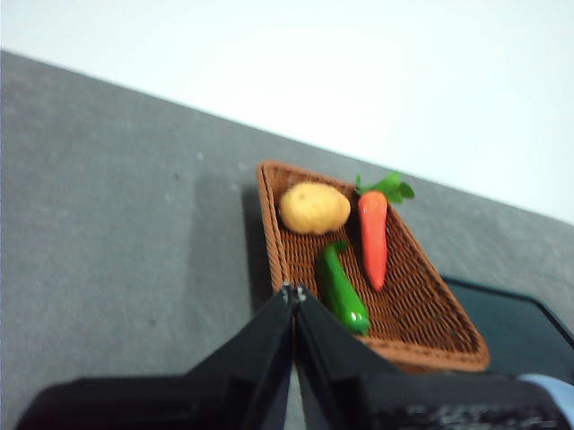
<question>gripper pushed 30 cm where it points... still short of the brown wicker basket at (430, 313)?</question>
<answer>no</answer>
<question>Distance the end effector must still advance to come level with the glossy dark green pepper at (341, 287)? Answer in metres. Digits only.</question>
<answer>0.217</answer>
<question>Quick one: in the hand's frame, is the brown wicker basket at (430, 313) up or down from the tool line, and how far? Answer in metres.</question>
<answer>down 0.161</answer>
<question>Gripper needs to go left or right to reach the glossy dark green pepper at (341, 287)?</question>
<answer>right</answer>
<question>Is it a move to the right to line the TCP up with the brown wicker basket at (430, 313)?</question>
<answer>yes</answer>
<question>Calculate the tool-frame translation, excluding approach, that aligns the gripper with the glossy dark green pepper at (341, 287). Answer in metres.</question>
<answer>right 0.044, down 0.124</answer>
